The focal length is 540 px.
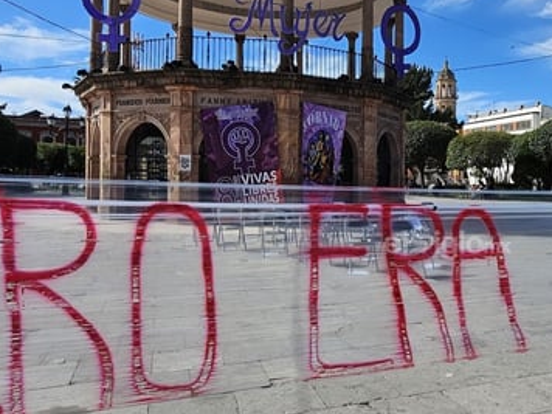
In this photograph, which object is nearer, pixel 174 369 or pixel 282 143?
pixel 174 369

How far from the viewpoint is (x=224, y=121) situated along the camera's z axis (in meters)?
14.9

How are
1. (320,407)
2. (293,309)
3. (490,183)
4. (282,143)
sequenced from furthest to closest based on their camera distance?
(490,183), (282,143), (293,309), (320,407)

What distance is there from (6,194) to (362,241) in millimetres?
2939

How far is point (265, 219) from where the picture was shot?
6.07 m

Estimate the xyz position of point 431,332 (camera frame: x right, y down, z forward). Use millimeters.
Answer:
(1592, 1266, 5314)

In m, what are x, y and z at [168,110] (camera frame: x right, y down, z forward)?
(-2.77, -2.64, 15.25)

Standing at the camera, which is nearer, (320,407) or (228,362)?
(320,407)

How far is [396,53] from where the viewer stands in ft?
54.4

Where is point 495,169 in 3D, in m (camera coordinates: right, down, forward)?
(19.93, -3.36, 45.83)

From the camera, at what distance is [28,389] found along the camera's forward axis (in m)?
4.25

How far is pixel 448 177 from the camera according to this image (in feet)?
167

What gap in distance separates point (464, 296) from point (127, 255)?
11.8ft

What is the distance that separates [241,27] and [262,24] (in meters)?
1.36

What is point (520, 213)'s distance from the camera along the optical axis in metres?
4.95

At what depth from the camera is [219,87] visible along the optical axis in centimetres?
1484

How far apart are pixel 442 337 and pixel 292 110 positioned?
1040 centimetres

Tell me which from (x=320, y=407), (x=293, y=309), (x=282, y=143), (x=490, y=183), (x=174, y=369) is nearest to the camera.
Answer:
(x=320, y=407)

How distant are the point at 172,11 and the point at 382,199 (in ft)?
43.7

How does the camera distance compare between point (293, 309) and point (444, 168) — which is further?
point (444, 168)

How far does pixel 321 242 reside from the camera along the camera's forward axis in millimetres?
4982

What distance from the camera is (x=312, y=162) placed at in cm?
1503

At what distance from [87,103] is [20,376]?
14.8 meters
